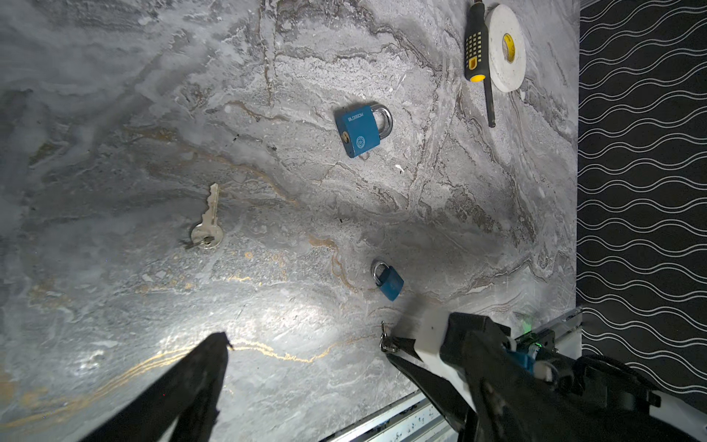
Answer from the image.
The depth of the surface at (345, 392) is 0.237m.
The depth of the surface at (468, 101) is 0.346m.
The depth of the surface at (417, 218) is 0.290m.
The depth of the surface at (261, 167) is 0.193m.
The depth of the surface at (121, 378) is 0.149m.
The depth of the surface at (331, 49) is 0.227m.
